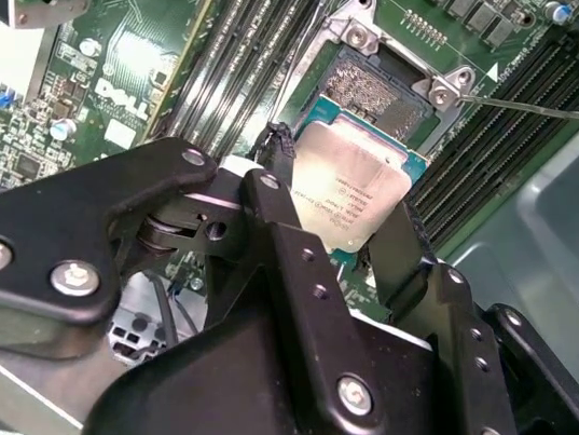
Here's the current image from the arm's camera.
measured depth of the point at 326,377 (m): 0.064
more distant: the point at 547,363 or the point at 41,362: point at 547,363
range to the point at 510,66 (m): 0.186
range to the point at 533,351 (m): 0.103
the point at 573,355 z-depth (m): 0.150
